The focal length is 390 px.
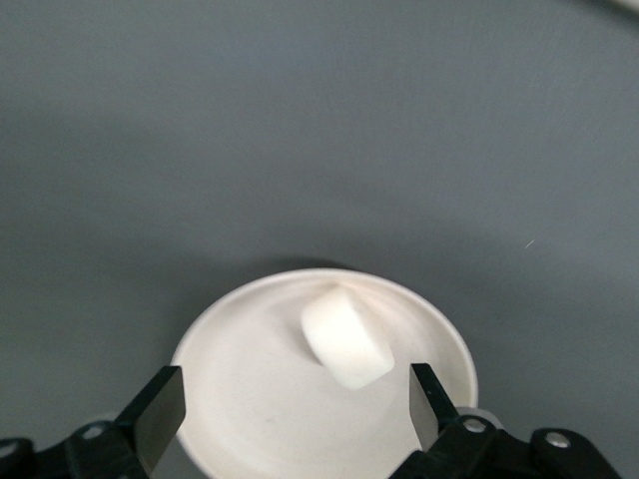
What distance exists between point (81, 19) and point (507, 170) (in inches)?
9.86

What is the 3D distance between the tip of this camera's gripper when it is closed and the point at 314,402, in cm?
12.3

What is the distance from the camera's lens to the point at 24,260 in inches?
9.81

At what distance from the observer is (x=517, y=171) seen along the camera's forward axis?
228 mm

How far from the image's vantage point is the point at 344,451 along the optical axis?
288 millimetres

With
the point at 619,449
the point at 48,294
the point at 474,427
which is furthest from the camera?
the point at 619,449

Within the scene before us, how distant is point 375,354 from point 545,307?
0.118 meters

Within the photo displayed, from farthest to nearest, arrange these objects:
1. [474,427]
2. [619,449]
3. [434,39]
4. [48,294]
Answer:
1. [619,449]
2. [48,294]
3. [434,39]
4. [474,427]

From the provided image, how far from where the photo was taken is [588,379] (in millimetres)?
275

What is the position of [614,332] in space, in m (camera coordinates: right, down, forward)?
(0.200, 0.061, 0.263)

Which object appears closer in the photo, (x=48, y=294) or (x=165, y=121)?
(x=165, y=121)

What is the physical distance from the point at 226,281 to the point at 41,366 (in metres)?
0.155

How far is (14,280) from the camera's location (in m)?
0.254

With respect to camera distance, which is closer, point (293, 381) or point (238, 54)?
point (238, 54)

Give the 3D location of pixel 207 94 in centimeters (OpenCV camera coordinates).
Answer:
(-6.5, -8.4, 21.5)

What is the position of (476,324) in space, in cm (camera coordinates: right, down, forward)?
(10.5, 5.5, 26.2)

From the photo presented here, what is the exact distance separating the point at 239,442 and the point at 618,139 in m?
0.314

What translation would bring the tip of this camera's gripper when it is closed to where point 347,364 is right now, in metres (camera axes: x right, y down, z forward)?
(0.028, 0.020, 0.100)

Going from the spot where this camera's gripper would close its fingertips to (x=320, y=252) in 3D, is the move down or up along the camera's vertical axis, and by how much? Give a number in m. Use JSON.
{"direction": "up", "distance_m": 0.056}

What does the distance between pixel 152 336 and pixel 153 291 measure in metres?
0.035

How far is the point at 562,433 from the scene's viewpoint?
9.8 centimetres

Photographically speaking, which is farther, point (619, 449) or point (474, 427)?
point (619, 449)

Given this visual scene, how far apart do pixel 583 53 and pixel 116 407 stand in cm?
38.1

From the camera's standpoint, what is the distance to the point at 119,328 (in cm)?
26.5

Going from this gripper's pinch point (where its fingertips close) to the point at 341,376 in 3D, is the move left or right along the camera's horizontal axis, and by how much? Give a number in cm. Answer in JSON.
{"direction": "right", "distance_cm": 2.3}

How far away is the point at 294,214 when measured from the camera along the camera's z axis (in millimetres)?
238

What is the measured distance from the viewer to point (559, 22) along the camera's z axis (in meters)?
0.203
